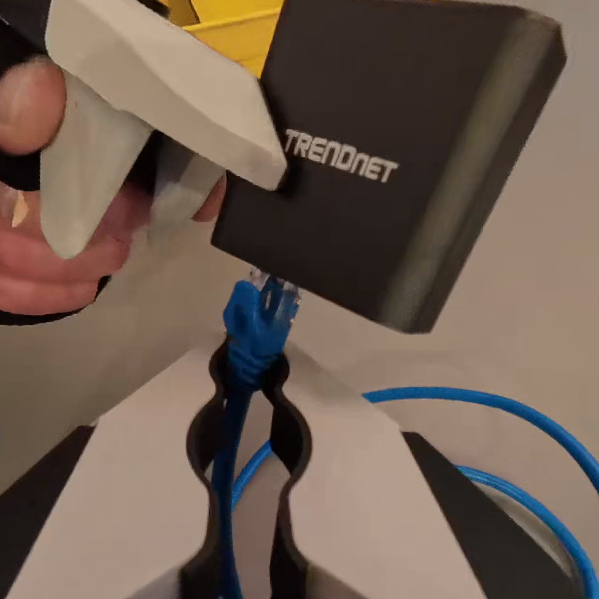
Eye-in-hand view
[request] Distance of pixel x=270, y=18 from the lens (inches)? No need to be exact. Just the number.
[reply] 12
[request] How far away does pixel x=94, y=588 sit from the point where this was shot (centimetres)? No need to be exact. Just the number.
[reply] 6
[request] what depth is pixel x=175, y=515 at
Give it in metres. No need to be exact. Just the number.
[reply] 0.07
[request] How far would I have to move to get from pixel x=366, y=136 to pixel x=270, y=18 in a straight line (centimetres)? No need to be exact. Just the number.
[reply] 26
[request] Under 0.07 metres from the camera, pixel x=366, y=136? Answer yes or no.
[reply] no
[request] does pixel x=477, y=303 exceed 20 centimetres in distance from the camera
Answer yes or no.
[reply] yes
